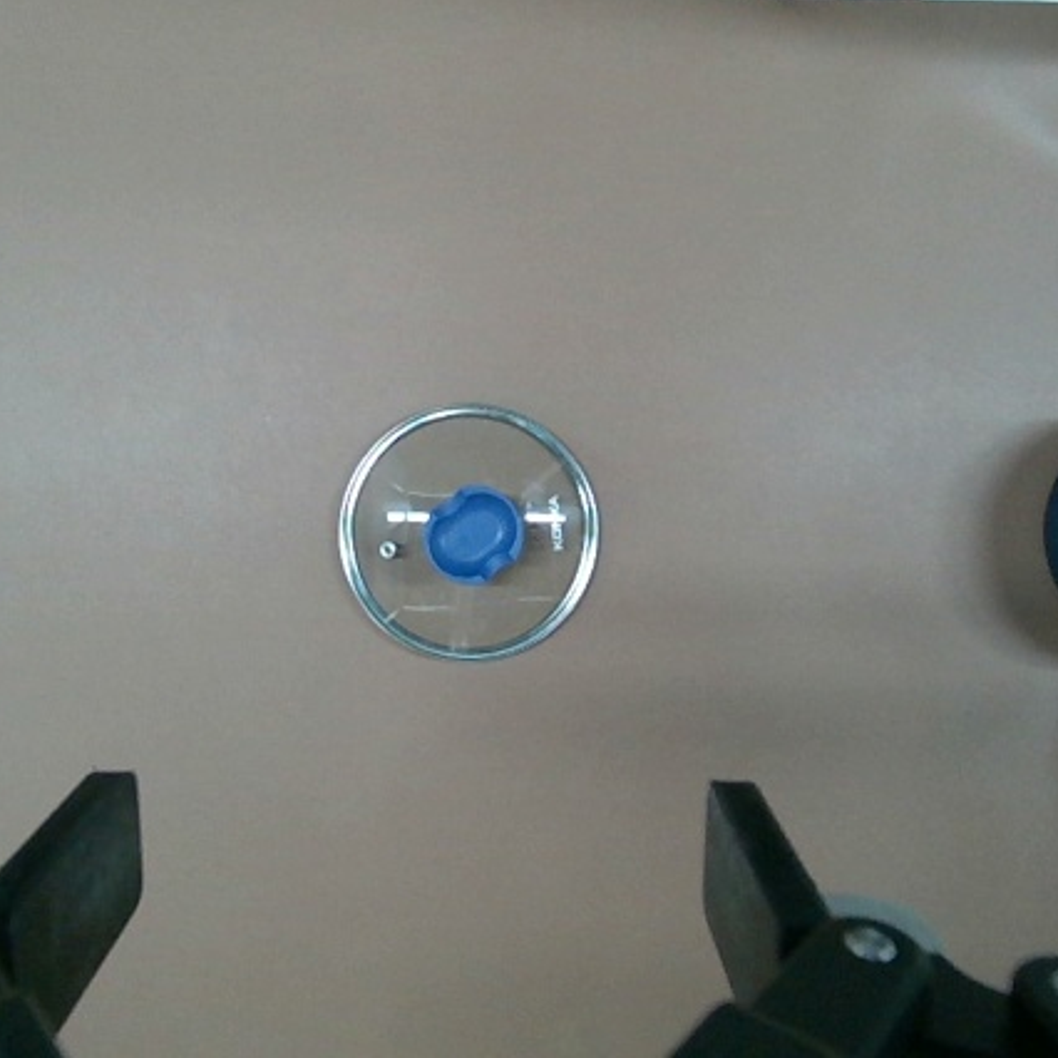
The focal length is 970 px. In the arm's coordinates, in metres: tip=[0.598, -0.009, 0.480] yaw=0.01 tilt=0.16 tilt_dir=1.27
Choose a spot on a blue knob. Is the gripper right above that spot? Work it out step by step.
Blue knob: pixel (473, 535)
Going straight down, the gripper lands at: (436, 613)
Error right in the image ≈ 0.024 m
Error up in the image ≈ 0.052 m
Image right, in the arm's axes = (cos(yaw), sin(yaw)) = (cos(0.01), sin(0.01)) = (1.000, 0.010)
Image up, in the arm's axes = (-sin(yaw), cos(yaw)) = (-0.010, 1.000)
Move = error right × image right + error up × image up = 0.024 × (1.000, 0.010) + 0.052 × (-0.010, 1.000) = (0.023, 0.052) m
New position = tip + move = (0.598, -0.009) + (0.023, 0.052) = (0.621, 0.043) m
Length of the move = √(0.023² + 0.052²) = 0.057 m
Lined up (within 0.02 m)? 0.057 ≥ 0.02, so no
